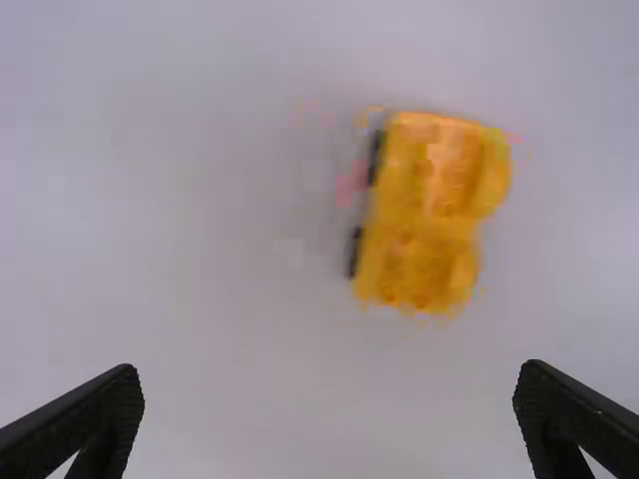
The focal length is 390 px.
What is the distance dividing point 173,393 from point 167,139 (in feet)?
0.501

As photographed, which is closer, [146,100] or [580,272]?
[146,100]

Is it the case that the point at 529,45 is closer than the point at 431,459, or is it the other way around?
the point at 529,45

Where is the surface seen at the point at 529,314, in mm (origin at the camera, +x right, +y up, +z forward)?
(111, -39, 213)

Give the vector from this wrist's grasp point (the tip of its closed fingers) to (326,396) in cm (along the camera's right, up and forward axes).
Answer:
(-0.1, -5.9, 14.2)

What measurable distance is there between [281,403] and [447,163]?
17.2 centimetres

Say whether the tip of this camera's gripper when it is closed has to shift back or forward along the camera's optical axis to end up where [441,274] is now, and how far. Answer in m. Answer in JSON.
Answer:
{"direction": "forward", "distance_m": 0.083}

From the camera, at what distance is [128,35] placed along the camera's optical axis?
16.4 centimetres

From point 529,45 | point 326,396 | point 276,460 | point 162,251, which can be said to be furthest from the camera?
point 276,460

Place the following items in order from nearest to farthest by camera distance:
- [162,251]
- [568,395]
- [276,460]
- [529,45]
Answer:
[568,395] < [529,45] < [162,251] < [276,460]

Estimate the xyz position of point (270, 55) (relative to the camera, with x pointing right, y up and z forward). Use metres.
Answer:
(-0.025, 0.081, 0.167)

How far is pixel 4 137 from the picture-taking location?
0.593 feet

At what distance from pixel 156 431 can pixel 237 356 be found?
83 mm

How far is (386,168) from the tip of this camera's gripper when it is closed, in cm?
9.7

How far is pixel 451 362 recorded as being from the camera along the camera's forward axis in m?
0.226

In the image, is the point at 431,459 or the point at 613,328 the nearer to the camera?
the point at 613,328

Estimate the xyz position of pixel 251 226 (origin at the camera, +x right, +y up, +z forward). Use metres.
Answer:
(-0.039, 0.009, 0.196)

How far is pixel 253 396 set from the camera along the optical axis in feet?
0.777

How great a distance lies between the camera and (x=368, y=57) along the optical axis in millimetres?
166

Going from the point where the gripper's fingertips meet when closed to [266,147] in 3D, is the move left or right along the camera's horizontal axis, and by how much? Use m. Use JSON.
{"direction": "left", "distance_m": 0.029}

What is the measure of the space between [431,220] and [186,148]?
0.117 metres

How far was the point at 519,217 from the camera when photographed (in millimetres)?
192

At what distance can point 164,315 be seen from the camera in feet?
0.709

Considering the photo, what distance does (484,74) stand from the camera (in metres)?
0.168

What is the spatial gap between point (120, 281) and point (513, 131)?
0.212 meters

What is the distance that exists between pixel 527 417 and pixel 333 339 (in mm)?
138

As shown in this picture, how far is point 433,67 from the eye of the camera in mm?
168
